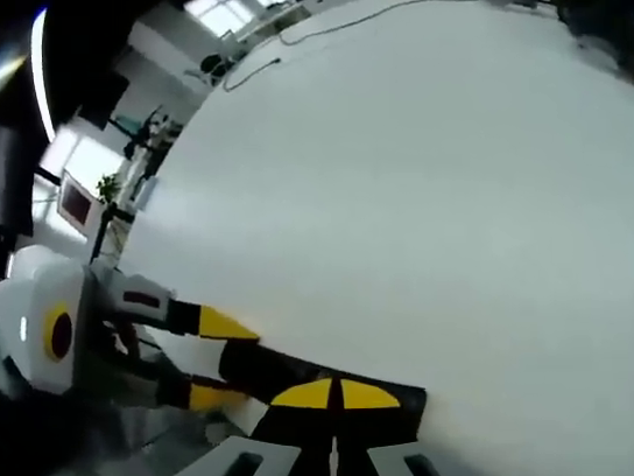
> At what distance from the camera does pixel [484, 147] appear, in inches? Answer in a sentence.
Pixel [484, 147] lies at roughly 5.4in from the camera.
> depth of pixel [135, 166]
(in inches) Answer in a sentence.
From the lens, pixel [135, 166] is about 65.5in away.
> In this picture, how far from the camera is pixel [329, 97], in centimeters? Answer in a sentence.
The distance from the camera to pixel [329, 97] is 26.9cm.
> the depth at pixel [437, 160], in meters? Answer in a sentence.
The range from the camera to pixel [437, 160] is 0.153m.
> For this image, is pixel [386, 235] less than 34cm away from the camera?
yes
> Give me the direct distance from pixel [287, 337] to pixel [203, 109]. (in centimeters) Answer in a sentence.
The segment joining pixel [287, 337] and pixel [203, 109] has a length of 86.2cm.
